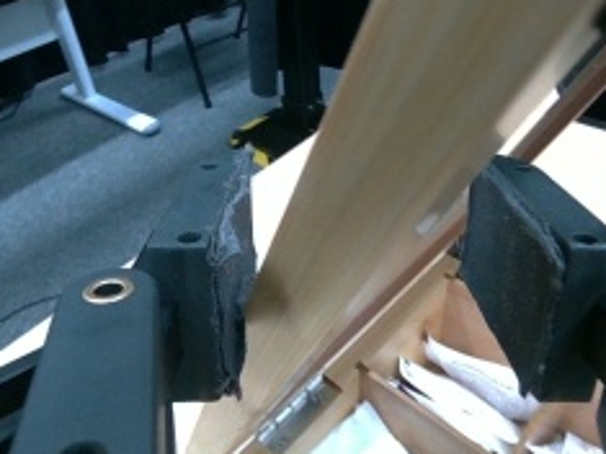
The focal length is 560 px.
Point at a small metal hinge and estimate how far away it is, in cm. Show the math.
Location: (287, 426)
Endpoints: (265, 446), (329, 382)
Size in pixels = √((329 − 265)² + (446 − 382)²) = 91 px
True size ≈ 3.7 cm
Depth = focal length × true size ÷ size in pixels = 560 × 3.7 ÷ 91 = 22.8 cm
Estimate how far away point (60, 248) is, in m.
1.42
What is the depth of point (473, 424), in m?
0.25
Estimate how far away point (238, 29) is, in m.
2.48
